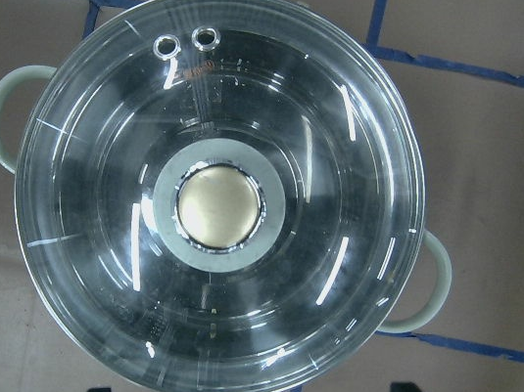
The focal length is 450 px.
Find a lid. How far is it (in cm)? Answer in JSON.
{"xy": [219, 181], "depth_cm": 20.9}
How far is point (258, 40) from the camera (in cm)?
27.3
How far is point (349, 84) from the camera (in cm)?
27.1
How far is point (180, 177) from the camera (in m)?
0.215
